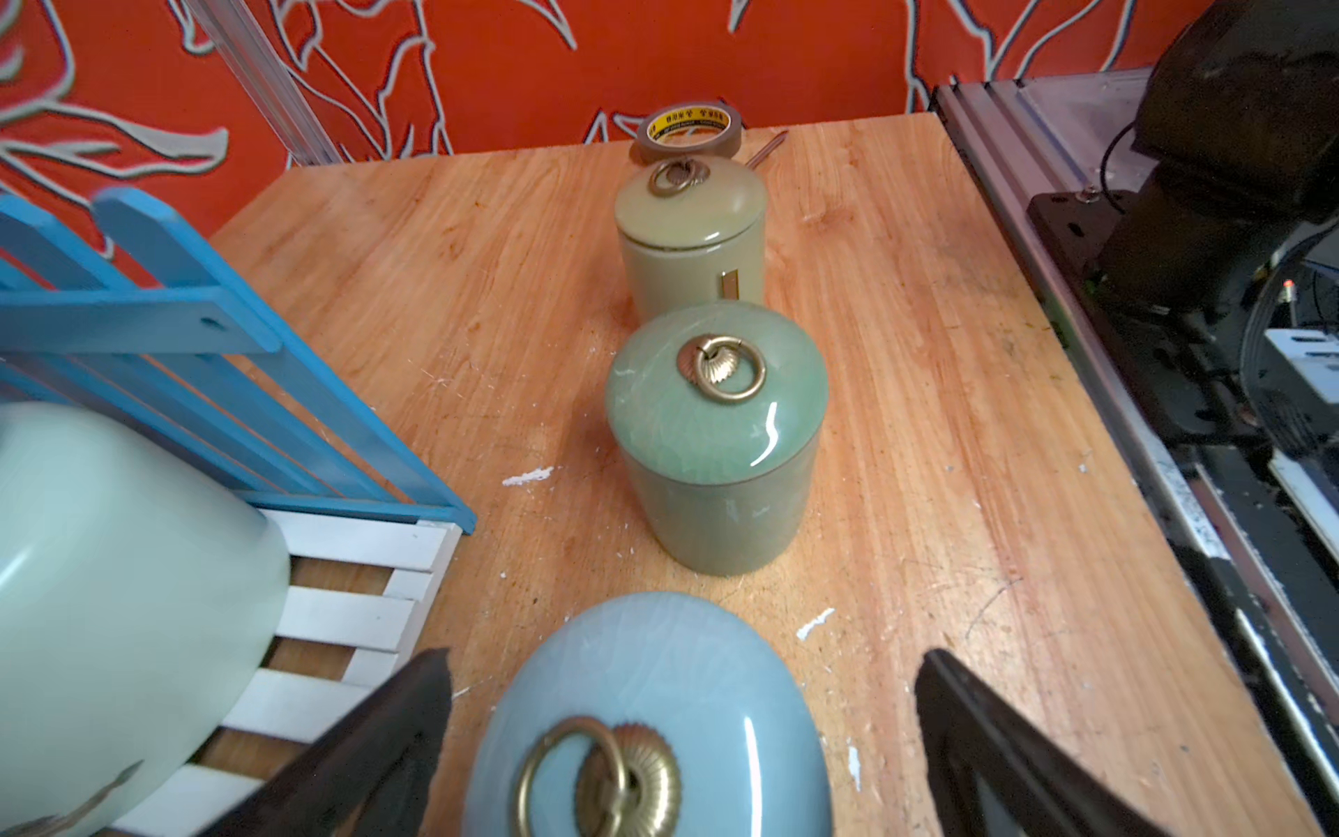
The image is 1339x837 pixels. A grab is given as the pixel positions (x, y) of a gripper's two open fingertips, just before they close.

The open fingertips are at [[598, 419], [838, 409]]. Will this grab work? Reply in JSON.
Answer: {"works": true}

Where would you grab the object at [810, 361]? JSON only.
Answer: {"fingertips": [[598, 420], [837, 400]]}

